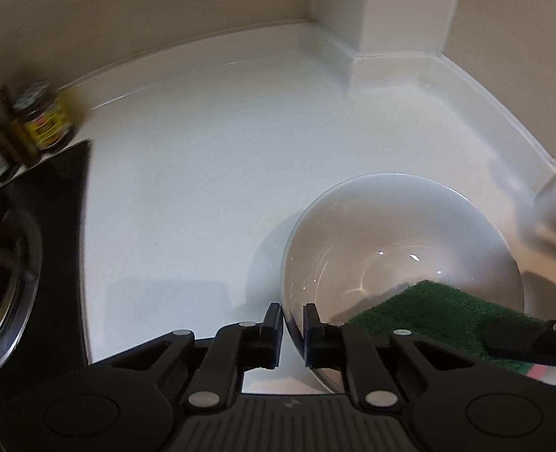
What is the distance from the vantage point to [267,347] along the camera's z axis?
9.8cm

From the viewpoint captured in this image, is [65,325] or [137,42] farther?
[137,42]

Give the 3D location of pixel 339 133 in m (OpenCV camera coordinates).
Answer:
(0.069, -0.106, 0.334)

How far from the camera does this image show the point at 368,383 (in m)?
0.063

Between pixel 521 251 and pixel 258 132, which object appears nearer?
pixel 521 251

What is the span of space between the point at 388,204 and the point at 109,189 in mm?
280

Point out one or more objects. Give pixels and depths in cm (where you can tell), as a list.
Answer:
- white bowl (398,255): 21.1 cm
- pale counter (197,187): 29.4 cm
- stove (7,268)

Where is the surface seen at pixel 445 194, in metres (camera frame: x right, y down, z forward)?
(0.111, -0.022, 0.182)

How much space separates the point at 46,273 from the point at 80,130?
0.240m

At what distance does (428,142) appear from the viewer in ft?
1.074

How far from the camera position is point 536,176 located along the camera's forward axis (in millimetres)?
261

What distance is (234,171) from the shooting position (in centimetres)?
30.4

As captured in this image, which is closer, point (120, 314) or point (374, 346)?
point (374, 346)

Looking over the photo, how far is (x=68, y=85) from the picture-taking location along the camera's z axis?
0.350m

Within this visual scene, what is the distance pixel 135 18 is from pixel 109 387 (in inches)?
17.82

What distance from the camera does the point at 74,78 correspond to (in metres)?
0.349

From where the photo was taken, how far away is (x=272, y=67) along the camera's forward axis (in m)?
0.423

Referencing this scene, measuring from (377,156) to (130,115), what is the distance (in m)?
0.328
